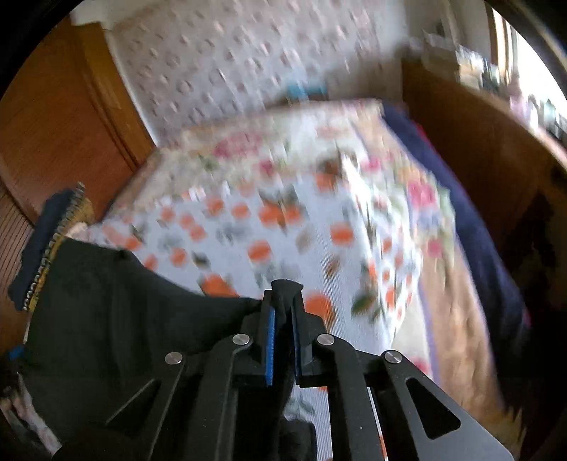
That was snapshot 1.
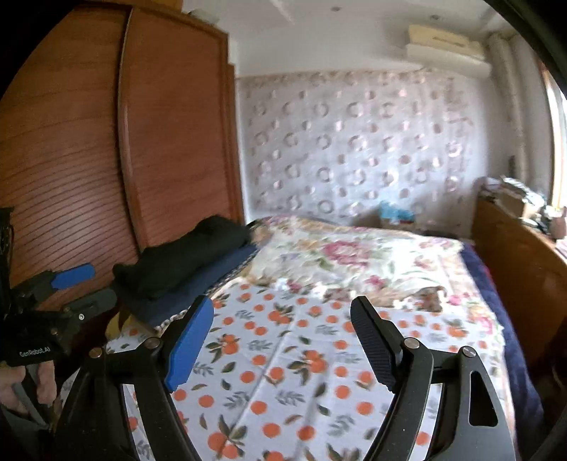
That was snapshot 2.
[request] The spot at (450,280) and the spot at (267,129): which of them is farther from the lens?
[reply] the spot at (267,129)
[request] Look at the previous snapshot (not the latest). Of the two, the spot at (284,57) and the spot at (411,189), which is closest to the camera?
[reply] the spot at (411,189)
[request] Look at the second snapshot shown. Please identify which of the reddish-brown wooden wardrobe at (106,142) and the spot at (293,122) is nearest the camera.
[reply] the reddish-brown wooden wardrobe at (106,142)
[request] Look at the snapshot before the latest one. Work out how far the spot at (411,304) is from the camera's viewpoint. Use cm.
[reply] approximately 35 centimetres
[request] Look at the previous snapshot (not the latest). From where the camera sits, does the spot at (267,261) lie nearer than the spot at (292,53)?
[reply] yes
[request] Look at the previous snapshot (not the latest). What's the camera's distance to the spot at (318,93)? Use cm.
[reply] approximately 134 centimetres
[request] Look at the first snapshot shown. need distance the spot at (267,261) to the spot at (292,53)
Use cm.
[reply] approximately 174 centimetres
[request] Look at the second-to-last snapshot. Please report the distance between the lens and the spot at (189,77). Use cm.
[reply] approximately 132 centimetres
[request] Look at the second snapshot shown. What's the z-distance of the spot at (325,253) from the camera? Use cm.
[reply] approximately 104 centimetres
